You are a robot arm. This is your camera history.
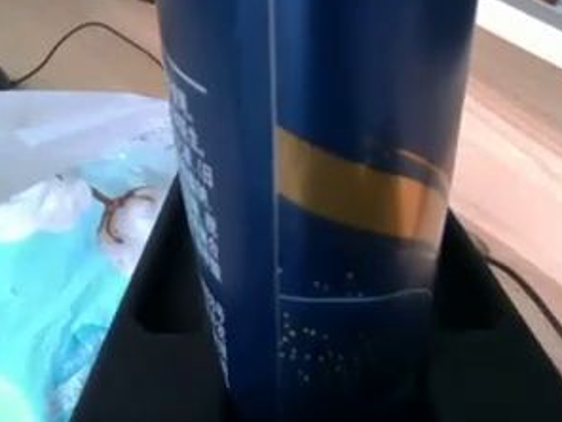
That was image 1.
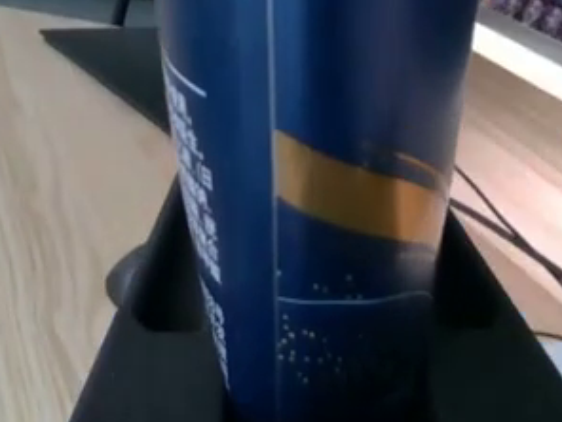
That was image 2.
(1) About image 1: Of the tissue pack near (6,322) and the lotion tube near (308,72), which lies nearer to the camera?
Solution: The lotion tube.
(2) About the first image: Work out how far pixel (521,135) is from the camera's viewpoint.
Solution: 466 mm.
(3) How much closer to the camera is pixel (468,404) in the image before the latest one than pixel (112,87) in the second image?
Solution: 475 mm.
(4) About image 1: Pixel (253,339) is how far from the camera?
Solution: 69 mm.
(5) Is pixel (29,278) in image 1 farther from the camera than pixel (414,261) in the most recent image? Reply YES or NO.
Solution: YES.
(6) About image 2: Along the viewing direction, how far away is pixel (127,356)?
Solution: 78 mm.
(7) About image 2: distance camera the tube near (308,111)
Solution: 53 mm.
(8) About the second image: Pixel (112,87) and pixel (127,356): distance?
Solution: 507 mm.
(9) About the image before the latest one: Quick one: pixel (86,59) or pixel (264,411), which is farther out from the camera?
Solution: Pixel (86,59).
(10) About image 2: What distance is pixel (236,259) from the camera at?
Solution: 64 mm.
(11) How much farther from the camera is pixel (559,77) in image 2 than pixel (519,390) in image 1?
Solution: 320 mm.
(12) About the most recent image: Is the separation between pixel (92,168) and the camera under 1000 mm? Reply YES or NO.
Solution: YES.
